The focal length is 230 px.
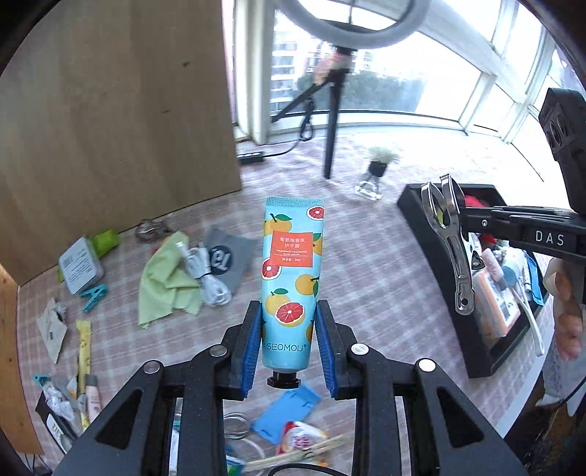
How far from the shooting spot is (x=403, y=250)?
0.31 m

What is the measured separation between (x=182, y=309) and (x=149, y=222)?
13.2 cm

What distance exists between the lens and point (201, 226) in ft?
0.98

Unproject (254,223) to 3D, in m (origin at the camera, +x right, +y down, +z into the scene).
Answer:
(-0.048, -0.034, 0.309)

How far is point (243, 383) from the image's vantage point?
64 millimetres

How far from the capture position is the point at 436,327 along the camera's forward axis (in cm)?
25.0

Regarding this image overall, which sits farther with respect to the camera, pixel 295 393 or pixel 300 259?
pixel 295 393

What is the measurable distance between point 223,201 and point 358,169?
24.9 cm

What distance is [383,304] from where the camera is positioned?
26.3 cm

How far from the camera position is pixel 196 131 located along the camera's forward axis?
242mm

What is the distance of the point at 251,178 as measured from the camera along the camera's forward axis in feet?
1.16

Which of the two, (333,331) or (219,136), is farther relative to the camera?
(219,136)

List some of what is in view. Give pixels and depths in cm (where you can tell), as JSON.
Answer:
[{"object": "small plant", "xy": [380, 160], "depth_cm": 29.9}, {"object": "grey pouch", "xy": [227, 256], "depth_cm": 27.2}, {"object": "black tray", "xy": [413, 208], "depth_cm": 31.3}, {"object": "light-blue hand cream tube", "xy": [288, 278], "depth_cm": 11.5}, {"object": "tin", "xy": [78, 265]}, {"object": "green cloth", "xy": [165, 281], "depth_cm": 24.4}]

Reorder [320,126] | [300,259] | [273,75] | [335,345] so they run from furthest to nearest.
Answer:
[320,126] → [273,75] → [300,259] → [335,345]

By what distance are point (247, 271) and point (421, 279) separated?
0.24 metres

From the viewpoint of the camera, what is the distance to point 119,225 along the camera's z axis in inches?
10.72

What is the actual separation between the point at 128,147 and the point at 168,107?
0.237ft

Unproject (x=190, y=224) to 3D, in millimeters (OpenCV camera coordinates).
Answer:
(-142, -35, 300)
